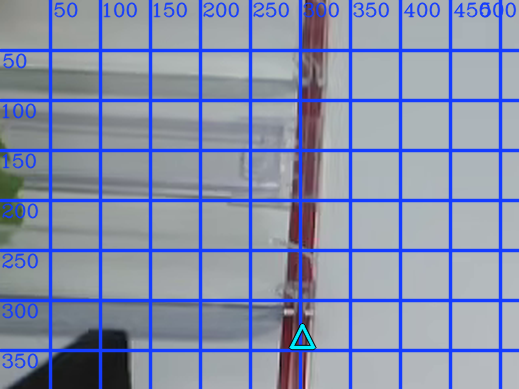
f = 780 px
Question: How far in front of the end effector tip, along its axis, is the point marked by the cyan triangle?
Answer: Roughly 0.151 m ahead of the tips.

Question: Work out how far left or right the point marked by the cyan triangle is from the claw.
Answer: That's 0.016 m left.

